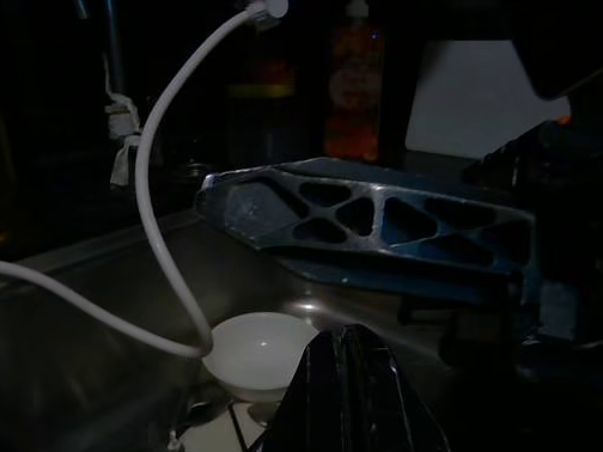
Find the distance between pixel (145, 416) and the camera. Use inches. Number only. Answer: 19.7
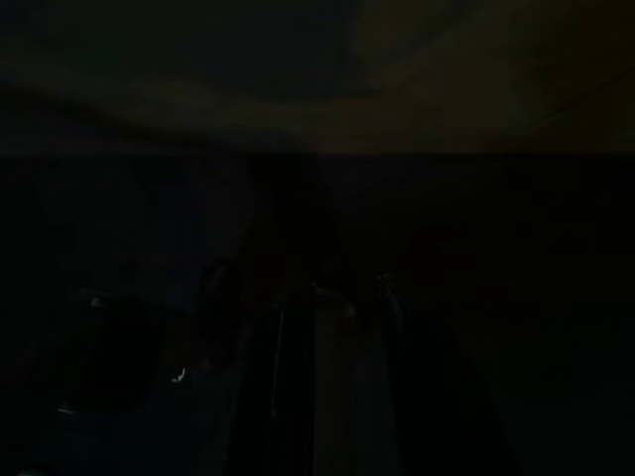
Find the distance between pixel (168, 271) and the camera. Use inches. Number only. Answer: 24.0
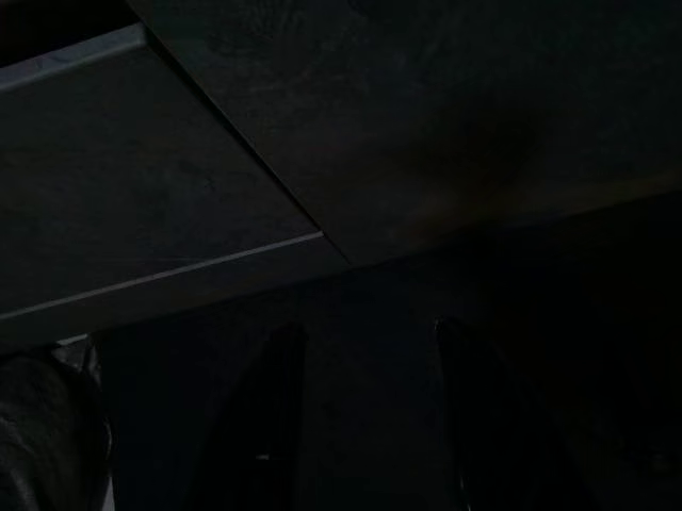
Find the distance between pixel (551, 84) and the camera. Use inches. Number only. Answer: 7.0
